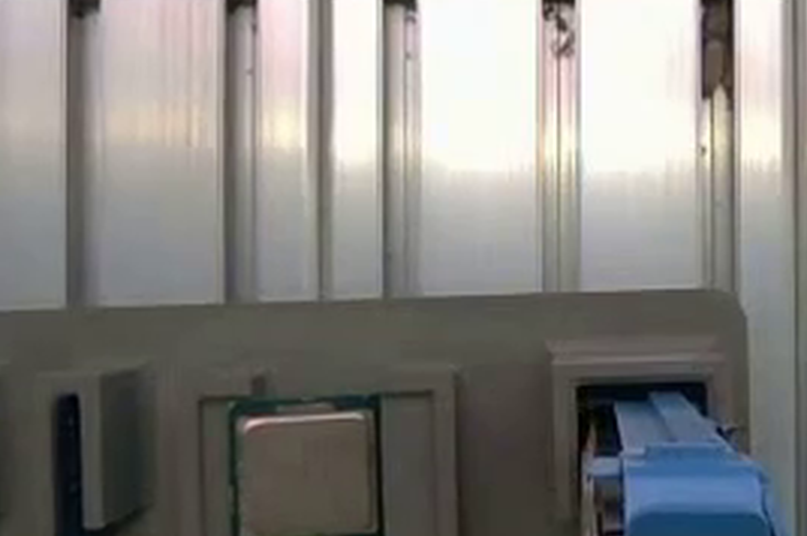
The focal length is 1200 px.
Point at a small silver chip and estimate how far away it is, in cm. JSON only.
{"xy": [302, 462], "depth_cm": 28.0}
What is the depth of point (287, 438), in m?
0.279
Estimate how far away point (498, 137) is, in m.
0.301
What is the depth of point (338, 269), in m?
0.299
